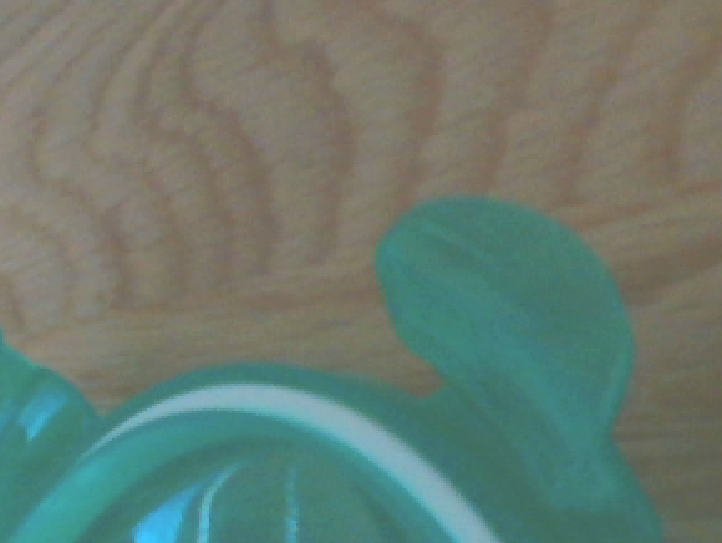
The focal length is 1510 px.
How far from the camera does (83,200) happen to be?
0.729 ft

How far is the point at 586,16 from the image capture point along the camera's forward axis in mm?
161

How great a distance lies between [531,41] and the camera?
16.6cm

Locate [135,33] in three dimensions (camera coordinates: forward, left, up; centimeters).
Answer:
(21.4, 3.2, 3.4)

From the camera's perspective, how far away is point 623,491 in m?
0.154

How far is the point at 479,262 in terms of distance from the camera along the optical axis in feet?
0.546

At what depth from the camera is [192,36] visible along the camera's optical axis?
205 mm

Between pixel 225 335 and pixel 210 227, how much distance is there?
0.048 feet

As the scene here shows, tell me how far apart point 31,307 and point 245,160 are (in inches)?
2.11

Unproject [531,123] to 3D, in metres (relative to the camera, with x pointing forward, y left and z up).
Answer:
(0.165, -0.018, 0.016)

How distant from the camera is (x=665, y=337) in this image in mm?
153

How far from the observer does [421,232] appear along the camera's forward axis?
0.172m

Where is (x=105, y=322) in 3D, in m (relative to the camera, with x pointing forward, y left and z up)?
(0.218, 0.037, -0.007)

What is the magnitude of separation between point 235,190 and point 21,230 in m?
0.051

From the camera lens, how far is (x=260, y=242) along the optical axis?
0.641 ft
